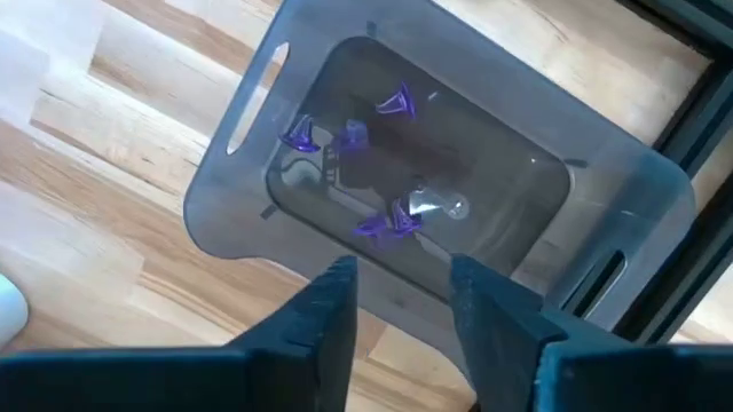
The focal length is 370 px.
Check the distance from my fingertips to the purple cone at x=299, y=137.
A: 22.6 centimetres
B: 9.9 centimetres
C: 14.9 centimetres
C
